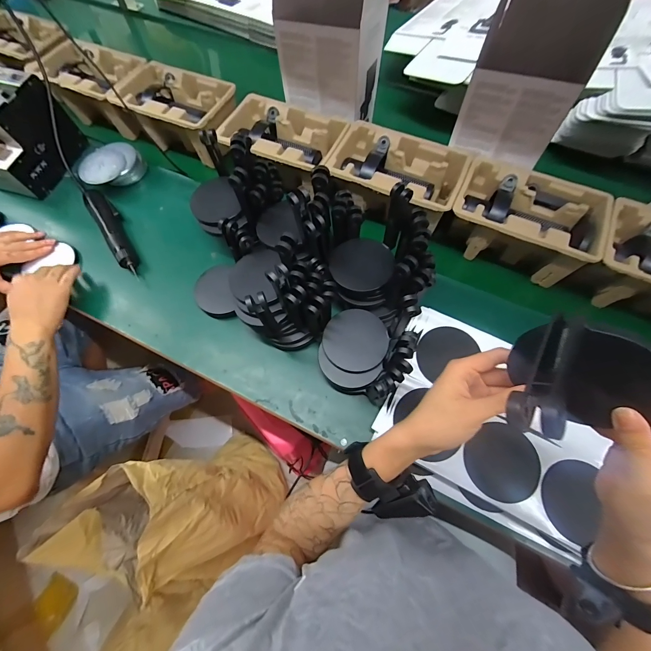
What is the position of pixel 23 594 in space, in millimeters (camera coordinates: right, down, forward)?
(-918, 818, 947)

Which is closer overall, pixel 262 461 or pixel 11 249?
pixel 11 249

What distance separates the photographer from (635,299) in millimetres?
497

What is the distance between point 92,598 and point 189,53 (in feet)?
5.780

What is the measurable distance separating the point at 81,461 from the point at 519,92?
1.045 metres

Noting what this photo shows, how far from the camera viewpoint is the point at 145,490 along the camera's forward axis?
23.54 inches

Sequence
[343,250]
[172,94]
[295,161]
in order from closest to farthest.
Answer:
1. [343,250]
2. [295,161]
3. [172,94]

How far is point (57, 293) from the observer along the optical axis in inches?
20.08

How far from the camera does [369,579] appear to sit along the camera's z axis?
24.7 cm

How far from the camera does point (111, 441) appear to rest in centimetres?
70.2

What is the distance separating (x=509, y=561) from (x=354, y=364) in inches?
17.36

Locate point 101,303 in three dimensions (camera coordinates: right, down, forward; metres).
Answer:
(-0.411, -0.041, 0.573)

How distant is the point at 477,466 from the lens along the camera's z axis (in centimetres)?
40.7

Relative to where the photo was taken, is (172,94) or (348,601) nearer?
(348,601)

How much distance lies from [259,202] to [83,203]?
39.1cm

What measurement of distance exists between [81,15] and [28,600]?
6.363ft

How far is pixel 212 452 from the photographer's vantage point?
113.6cm

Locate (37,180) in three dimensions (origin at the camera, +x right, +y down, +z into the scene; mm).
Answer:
(-583, -293, 632)

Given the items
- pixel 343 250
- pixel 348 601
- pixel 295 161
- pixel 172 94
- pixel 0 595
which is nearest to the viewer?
pixel 348 601

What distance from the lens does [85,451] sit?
0.668 metres

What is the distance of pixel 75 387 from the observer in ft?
2.178

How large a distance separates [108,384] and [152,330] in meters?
0.294
